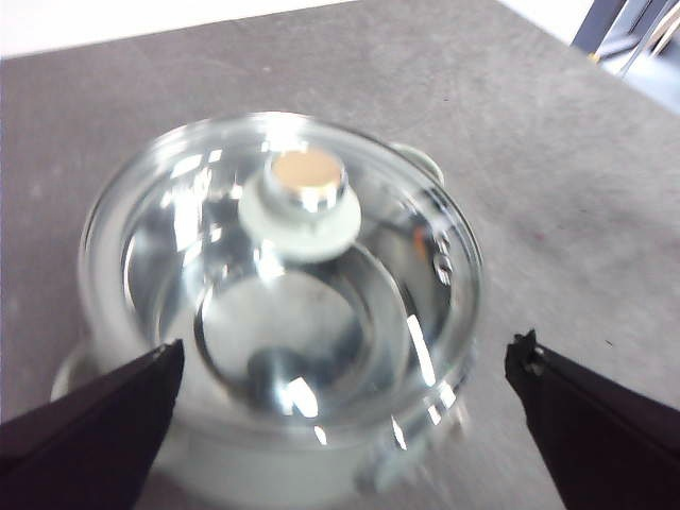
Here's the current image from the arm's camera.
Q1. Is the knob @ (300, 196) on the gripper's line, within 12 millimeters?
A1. No.

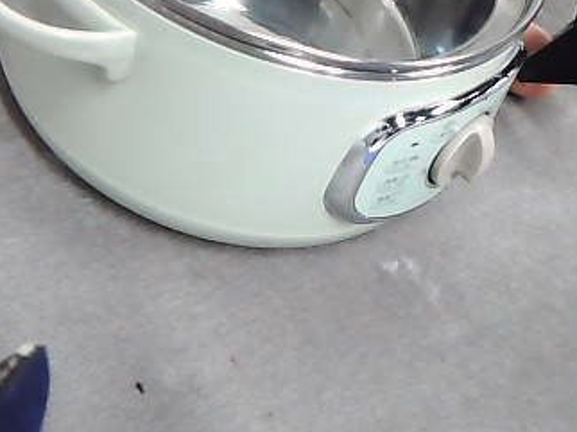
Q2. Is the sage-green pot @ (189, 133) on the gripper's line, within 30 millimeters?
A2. No.

